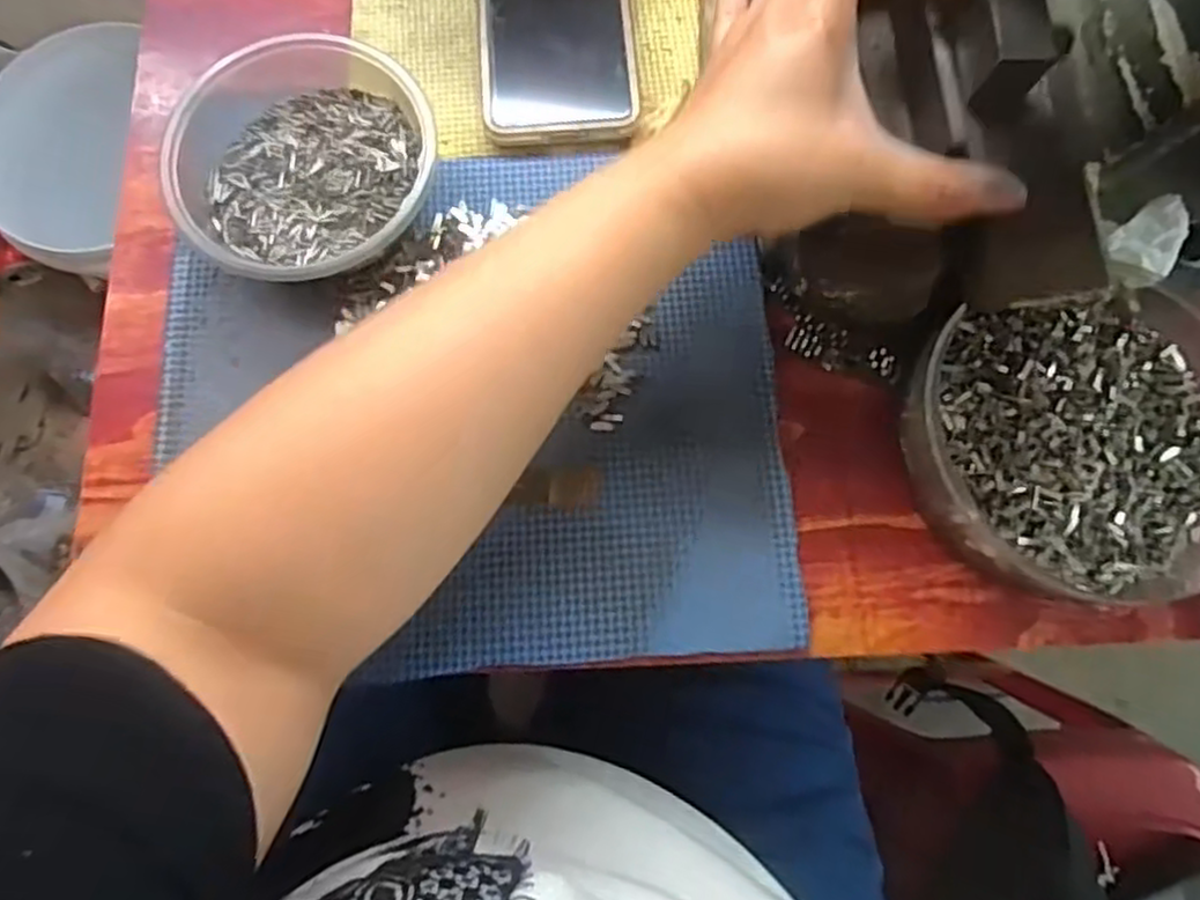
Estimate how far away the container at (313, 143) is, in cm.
36.5
